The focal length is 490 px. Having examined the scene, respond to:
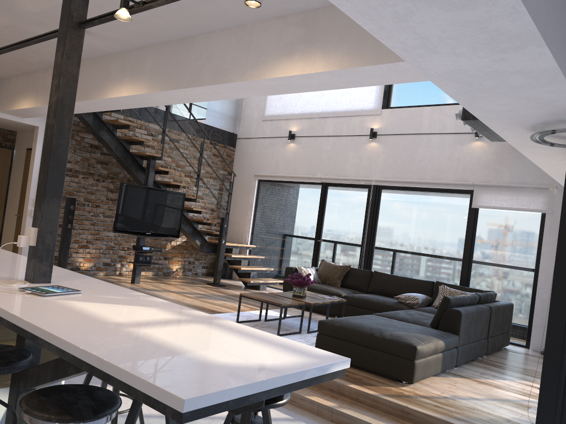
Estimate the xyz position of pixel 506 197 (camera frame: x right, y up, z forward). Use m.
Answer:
(3.06, 0.30, 6.71)

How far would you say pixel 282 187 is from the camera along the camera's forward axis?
932 centimetres

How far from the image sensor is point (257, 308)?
6789mm

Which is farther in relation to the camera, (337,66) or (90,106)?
(90,106)

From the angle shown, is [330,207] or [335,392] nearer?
[335,392]

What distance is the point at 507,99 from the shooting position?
2.77 metres

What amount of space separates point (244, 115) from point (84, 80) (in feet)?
16.7

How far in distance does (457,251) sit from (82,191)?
18.9 feet

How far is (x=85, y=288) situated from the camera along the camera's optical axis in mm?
2662

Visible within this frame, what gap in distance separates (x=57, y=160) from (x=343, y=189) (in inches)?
247

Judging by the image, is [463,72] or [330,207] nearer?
[463,72]

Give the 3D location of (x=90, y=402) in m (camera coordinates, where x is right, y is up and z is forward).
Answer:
(-0.72, -0.68, 1.82)

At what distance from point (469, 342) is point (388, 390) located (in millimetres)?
1620

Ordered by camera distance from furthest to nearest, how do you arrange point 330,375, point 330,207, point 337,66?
point 330,207 > point 337,66 > point 330,375

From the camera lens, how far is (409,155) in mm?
7679

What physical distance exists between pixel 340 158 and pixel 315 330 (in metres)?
3.69

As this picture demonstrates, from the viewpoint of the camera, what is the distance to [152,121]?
7394 mm

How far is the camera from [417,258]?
24.7ft

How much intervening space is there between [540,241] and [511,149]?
131 centimetres

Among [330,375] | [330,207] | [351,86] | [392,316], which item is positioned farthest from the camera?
[330,207]

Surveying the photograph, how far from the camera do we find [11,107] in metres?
6.31

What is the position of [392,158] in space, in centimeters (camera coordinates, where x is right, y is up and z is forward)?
(175, 98, 786)

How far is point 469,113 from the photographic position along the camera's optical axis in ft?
16.1
